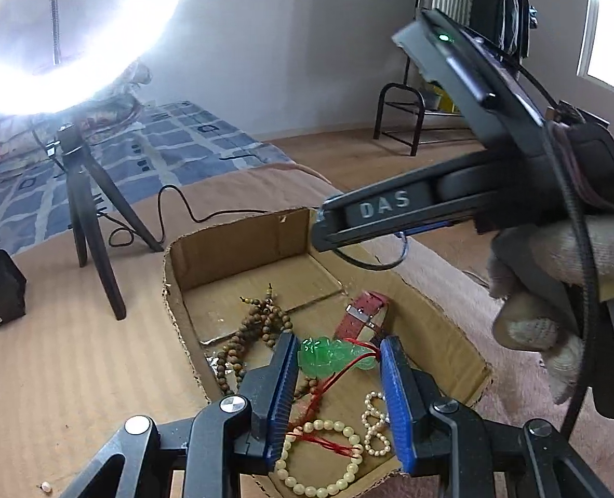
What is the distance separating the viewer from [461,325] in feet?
0.981

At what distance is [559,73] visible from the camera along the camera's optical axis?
5.957 feet

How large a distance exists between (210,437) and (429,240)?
1.032 meters

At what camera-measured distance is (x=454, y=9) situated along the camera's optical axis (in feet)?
4.551

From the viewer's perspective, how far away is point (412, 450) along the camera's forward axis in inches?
2.49

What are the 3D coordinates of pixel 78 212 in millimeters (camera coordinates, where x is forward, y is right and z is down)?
(264, -233, -39)

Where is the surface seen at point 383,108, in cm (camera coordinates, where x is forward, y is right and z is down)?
(179.1, 44.9, -87.0)

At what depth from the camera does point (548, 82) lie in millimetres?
1941

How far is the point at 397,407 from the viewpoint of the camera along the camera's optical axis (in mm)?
81

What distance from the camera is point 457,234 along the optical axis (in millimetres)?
1051

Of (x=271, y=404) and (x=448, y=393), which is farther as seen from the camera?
(x=448, y=393)

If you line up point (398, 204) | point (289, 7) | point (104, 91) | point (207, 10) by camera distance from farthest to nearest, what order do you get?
point (289, 7) → point (207, 10) → point (104, 91) → point (398, 204)

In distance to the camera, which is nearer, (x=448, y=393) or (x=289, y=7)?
(x=448, y=393)

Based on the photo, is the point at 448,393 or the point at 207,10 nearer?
the point at 448,393

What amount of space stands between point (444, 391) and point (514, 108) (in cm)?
22.3

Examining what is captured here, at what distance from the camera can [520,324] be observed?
0.106 m

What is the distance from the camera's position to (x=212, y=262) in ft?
1.056

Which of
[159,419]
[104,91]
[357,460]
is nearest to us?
[357,460]

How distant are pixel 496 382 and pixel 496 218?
0.218 meters

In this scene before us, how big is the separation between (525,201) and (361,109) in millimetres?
2145

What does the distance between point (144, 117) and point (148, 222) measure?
2.993 feet

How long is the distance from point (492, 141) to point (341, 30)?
195.6cm

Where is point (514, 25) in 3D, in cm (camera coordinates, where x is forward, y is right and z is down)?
(139.3, 131.5, -152.7)
